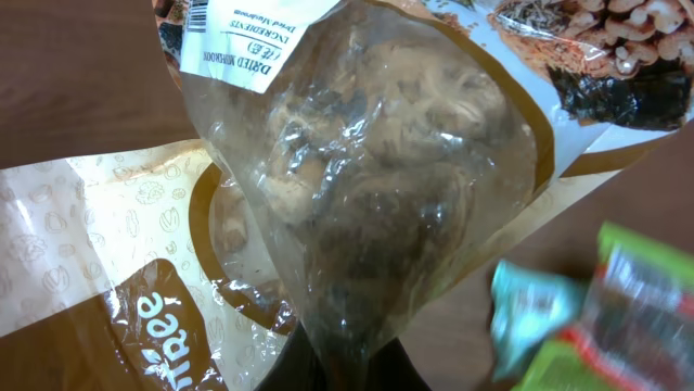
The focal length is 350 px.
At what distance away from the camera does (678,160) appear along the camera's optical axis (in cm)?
29.3

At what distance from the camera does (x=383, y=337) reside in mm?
72

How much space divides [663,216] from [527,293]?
0.14 meters

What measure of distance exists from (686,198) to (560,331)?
16.1cm

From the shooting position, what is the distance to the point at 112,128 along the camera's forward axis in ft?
1.12

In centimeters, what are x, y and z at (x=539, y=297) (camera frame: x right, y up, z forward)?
(14.5, -7.6, 25.9)

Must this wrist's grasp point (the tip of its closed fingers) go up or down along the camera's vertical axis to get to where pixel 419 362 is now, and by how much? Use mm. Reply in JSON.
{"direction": "down", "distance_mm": 100}

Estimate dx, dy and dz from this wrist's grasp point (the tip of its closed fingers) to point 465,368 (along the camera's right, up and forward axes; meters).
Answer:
(0.097, -0.103, 0.182)

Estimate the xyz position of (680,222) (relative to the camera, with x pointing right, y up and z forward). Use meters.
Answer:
(0.274, -0.023, 0.284)

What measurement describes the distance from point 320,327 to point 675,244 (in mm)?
342

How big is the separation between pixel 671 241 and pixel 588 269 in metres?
0.07

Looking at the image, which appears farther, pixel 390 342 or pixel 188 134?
pixel 188 134

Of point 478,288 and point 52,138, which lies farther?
point 52,138

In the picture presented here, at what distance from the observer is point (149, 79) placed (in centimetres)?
35.0

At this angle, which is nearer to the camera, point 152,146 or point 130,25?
point 152,146

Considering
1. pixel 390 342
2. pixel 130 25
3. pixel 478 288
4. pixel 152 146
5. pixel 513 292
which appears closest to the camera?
pixel 390 342

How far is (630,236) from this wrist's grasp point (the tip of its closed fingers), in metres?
0.30

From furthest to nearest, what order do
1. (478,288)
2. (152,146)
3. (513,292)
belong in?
1. (152,146)
2. (478,288)
3. (513,292)

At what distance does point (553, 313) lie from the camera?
257 millimetres

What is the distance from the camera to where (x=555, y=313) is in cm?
25.7

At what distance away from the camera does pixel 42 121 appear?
0.35m

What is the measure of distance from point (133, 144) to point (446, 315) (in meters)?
0.33

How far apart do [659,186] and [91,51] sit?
1.805ft

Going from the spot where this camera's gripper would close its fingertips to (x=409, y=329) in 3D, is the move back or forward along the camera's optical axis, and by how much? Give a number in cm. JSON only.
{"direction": "forward", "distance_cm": 19.1}

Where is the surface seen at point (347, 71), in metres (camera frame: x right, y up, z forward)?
(0.001, 0.045, 0.130)

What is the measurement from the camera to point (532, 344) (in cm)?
25.4

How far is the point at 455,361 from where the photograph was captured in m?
0.28
